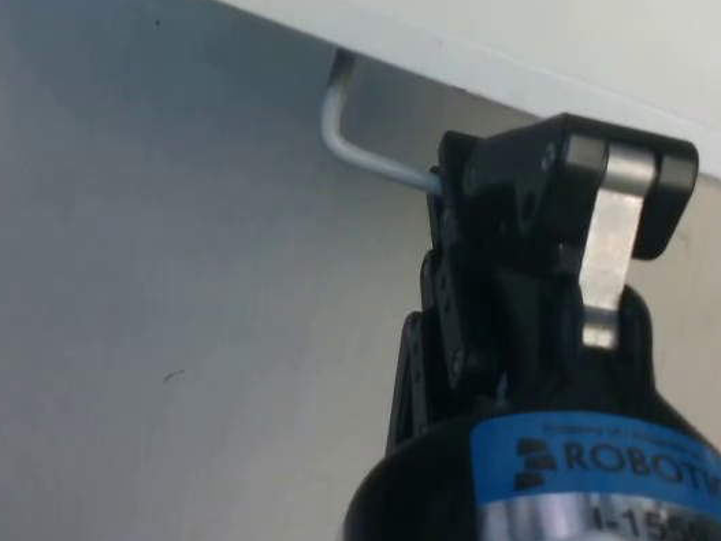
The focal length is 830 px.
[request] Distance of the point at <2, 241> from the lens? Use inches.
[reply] About 20.6 inches.
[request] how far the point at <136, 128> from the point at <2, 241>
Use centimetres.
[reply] About 11.1 centimetres.
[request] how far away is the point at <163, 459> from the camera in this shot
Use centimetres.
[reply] About 55.6 centimetres.
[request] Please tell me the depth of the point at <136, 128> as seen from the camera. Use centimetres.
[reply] About 51.4 centimetres.
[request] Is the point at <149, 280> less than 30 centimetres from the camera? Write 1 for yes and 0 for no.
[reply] 0
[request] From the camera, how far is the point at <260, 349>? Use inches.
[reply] About 21.5 inches.
